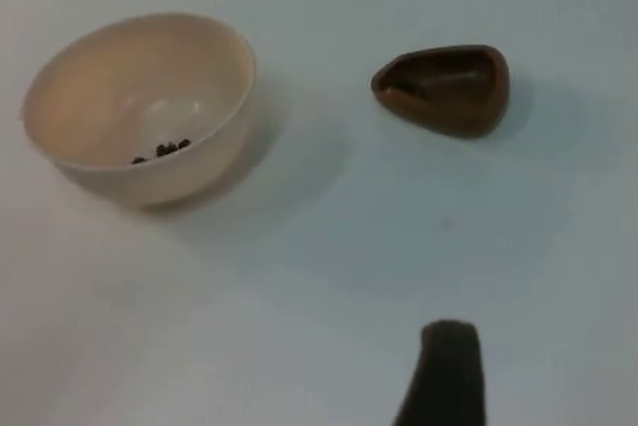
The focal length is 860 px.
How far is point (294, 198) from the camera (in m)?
0.557
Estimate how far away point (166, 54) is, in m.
0.601
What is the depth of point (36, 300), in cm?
52.0
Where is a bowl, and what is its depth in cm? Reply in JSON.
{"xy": [150, 81], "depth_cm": 60.8}
